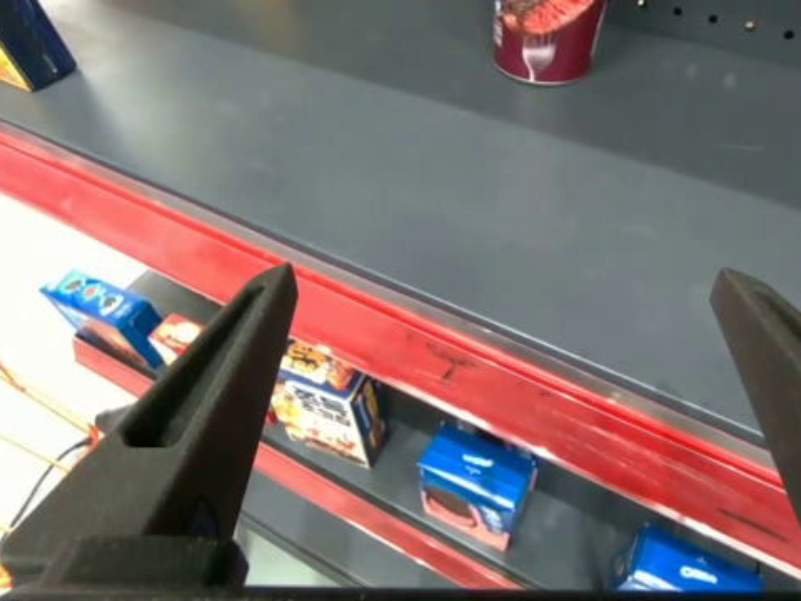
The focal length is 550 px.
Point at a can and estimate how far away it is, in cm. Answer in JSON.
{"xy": [544, 27], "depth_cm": 34.8}
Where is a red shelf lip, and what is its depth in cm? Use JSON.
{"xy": [693, 473], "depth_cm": 22.9}
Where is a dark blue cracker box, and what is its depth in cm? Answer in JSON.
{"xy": [110, 314], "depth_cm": 63.3}
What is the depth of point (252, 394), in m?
0.10
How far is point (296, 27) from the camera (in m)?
0.41
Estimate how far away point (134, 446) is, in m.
0.08
